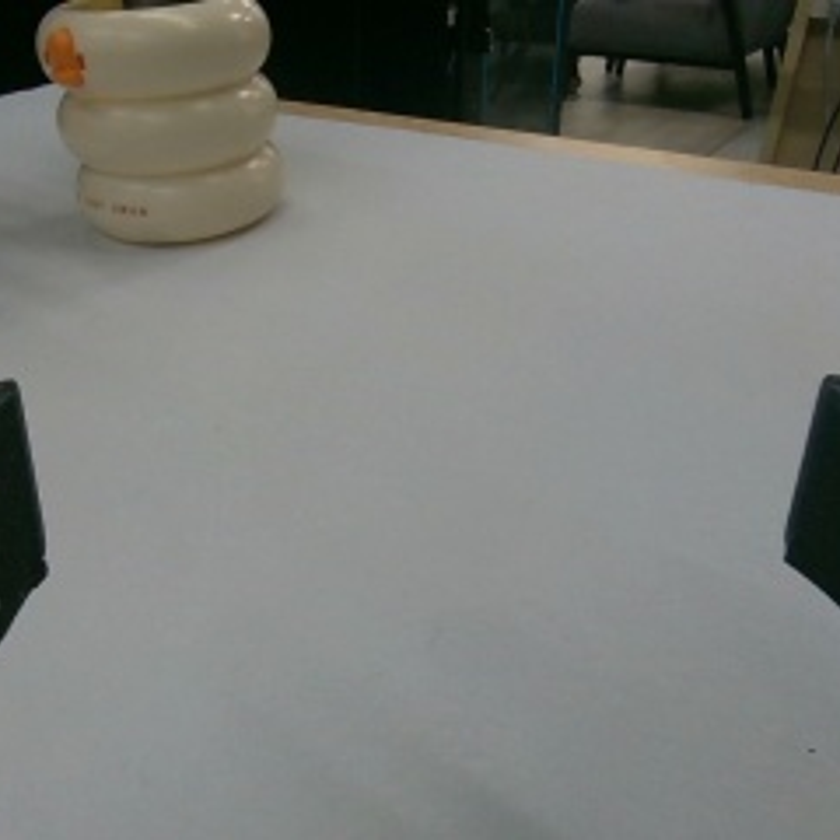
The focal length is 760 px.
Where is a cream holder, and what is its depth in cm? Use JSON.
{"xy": [166, 113], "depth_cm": 32.7}
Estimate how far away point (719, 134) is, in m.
2.81
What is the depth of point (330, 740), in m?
0.15
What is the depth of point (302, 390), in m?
0.25
